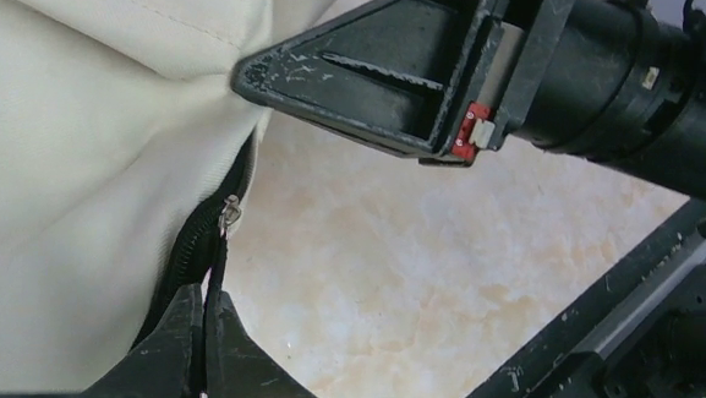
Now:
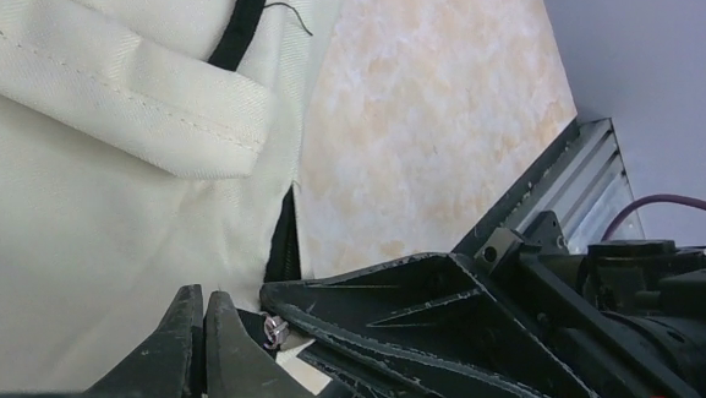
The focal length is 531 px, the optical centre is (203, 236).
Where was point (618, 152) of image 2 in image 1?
out of view
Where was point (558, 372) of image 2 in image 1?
moved
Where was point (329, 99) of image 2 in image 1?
hidden
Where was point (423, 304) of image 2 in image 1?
moved
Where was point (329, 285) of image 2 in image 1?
moved
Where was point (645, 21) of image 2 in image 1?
out of view
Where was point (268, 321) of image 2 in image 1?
moved
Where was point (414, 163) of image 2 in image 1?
[515, 203]
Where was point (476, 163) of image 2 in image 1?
[597, 206]
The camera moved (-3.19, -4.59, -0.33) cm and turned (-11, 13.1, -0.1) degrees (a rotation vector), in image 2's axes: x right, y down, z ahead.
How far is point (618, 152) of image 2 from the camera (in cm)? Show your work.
In image 1: out of view, so can't triangulate
Depth: about 66.8 cm
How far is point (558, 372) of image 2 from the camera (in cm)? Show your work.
In image 1: it moved, so can't triangulate
Depth: about 16.4 cm
